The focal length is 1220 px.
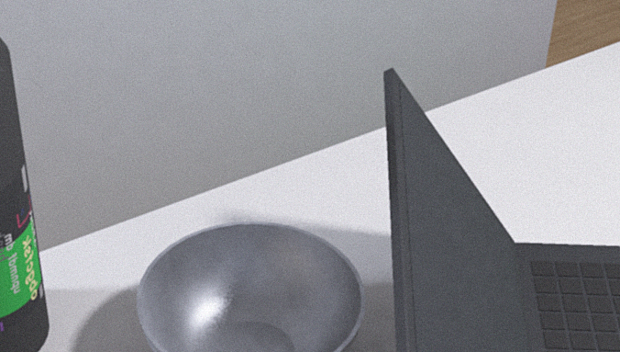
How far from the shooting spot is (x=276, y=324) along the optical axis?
89.5 centimetres

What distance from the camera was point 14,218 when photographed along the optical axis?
0.792 metres

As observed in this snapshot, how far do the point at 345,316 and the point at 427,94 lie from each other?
2.744 feet

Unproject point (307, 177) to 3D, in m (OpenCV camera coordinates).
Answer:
(-0.002, 0.002, 1.039)

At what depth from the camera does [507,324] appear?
2.761 feet

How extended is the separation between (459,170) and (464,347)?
203mm

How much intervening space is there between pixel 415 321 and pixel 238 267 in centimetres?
25.4

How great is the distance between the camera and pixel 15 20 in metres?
1.245

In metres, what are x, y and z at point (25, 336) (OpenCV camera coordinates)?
(-0.199, 0.112, 0.851)

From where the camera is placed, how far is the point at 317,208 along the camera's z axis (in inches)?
39.66

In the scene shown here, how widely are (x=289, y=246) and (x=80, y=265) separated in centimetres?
17.0

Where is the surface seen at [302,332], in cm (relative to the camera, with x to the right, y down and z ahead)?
(-0.6, 11.3, 88.7)

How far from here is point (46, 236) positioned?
1427 millimetres

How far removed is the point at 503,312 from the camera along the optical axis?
33.32 inches

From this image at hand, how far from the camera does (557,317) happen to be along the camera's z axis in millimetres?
897

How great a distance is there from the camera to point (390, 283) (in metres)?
0.939

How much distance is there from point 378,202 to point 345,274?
0.509 feet

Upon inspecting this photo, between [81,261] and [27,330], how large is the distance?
10.8 centimetres
